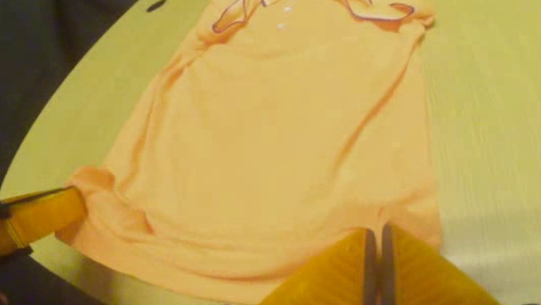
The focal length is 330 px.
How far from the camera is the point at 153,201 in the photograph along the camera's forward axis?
0.933ft

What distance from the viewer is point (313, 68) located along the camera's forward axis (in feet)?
1.019

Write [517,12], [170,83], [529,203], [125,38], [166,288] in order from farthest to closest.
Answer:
[125,38]
[170,83]
[517,12]
[166,288]
[529,203]

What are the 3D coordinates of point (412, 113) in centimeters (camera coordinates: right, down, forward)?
(11.1, -3.3, 23.6)

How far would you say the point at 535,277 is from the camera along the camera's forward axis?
134 mm

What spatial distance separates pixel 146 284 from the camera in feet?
0.764

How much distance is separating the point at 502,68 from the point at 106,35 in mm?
787

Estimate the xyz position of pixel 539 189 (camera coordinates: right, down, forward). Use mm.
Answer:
(169, 38, 159)

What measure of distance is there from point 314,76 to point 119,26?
1.942 ft

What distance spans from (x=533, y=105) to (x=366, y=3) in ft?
0.759

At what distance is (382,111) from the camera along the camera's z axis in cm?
25.0

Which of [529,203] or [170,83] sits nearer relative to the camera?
[529,203]

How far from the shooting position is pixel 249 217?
24.2cm

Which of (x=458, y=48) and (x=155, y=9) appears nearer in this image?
(x=458, y=48)

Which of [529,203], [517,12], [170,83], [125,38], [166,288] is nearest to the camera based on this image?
[529,203]

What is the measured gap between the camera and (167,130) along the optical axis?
0.335m

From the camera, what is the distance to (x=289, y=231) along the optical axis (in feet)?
0.729

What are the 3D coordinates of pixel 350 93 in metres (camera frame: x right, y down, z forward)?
(0.069, -0.059, 0.273)

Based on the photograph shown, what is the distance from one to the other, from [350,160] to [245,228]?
3.86 inches

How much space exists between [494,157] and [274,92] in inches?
8.18

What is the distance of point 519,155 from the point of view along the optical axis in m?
0.178

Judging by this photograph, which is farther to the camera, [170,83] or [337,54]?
[170,83]
